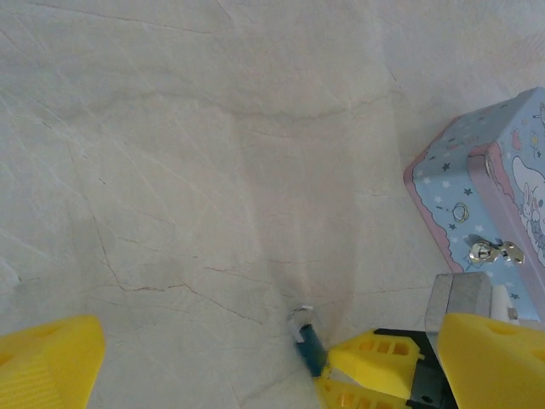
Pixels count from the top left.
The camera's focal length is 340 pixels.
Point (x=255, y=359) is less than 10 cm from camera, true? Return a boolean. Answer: false
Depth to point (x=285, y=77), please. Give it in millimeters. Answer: About 250 mm from the camera.
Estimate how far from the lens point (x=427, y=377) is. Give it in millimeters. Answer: 192 mm from the camera.
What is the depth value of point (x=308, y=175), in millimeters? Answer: The camera is 252 mm from point (x=308, y=175).
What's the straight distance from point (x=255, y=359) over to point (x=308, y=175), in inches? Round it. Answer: Estimated: 5 in.
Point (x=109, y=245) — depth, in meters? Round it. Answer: That's 0.18 m.
